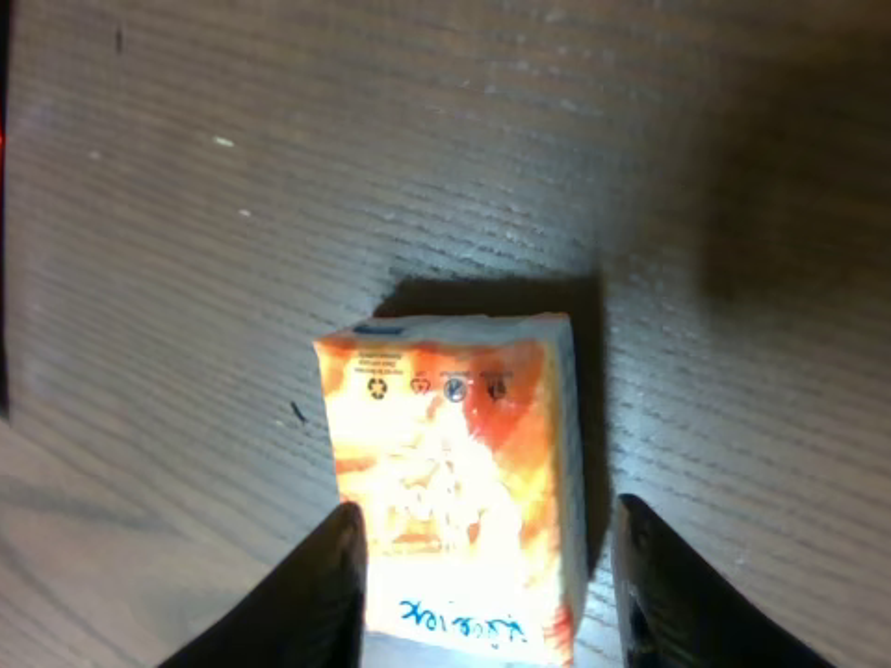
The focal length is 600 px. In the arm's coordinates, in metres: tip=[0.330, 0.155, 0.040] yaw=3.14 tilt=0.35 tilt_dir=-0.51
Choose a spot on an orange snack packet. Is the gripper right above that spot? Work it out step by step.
Orange snack packet: pixel (450, 388)
Spot straight below the gripper: (514, 485)
Offset right in the picture ≈ -0.013 m
Offset up in the picture ≈ 0.018 m
Picture right, in the arm's axes = (cos(yaw), sin(yaw)) = (cos(3.14), sin(3.14)) = (-1.000, 0.002)
Picture up, in the arm's axes = (-sin(yaw), cos(yaw)) = (-0.002, -1.000)
Move = offset right × picture right + offset up × picture up = -0.013 × (-1.000, 0.002) + 0.018 × (-0.002, -1.000) = (0.013, -0.018) m
Target = tip + move = (0.330, 0.155) + (0.013, -0.018) = (0.343, 0.137) m
Distance to move = √(0.013² + (-0.018)²) = 0.022 m
Lined up (within 0.02 m)? 0.022 ≥ 0.02, so no
